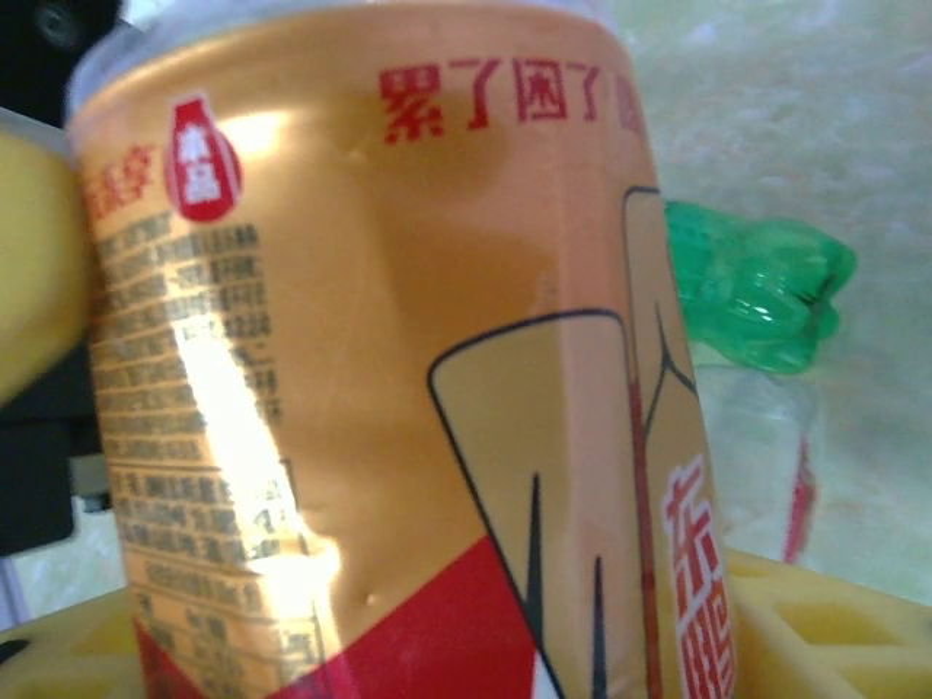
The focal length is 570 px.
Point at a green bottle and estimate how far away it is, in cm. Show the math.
Position in the image: (759, 283)
Edge pixels: (739, 363), (763, 220)
Size in pixels = √((763 − 739)² + (363 − 220)²) = 145 px
Real size ≈ 5.7 cm
Distance = focal length × real size / size in pixels = 570 × 5.7 / 145 = 22.4 cm
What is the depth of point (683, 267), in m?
0.232
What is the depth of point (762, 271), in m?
0.214
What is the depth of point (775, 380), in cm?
24.8
